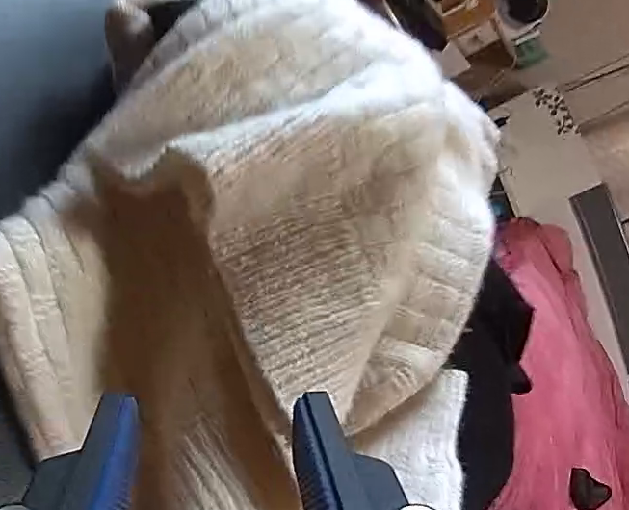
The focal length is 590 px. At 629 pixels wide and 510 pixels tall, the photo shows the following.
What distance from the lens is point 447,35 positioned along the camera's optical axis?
6.316ft

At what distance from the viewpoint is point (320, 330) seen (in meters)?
0.253

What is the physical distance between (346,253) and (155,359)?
101 millimetres

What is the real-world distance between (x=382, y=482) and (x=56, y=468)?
0.054 metres

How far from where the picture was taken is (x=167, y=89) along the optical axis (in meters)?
0.274

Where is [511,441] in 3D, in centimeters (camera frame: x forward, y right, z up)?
(41.1, 15.1, -13.7)

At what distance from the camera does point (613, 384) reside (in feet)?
7.791

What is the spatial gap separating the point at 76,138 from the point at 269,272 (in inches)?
6.32

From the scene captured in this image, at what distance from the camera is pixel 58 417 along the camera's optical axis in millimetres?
239

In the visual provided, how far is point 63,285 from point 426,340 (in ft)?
0.584

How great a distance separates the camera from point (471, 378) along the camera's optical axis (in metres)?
0.376

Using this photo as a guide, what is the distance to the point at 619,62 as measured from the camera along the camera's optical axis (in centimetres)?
255.1

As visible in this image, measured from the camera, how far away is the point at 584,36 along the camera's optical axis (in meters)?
2.598

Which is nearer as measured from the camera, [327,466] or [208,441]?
[327,466]

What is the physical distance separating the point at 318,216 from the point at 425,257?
0.060 m

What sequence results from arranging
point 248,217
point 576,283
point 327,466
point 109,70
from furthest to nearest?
point 576,283 > point 109,70 > point 248,217 > point 327,466

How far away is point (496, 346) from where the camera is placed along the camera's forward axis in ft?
1.259

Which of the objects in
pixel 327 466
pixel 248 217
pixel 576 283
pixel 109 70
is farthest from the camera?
pixel 576 283

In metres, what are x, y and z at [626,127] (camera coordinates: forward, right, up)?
(2.583, 1.566, 0.606)

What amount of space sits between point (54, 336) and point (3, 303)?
0.093 ft

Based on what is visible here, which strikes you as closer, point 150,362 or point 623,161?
point 150,362

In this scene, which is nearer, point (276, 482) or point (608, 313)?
point (276, 482)

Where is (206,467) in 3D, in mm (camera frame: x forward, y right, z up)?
(245, -45, -94)
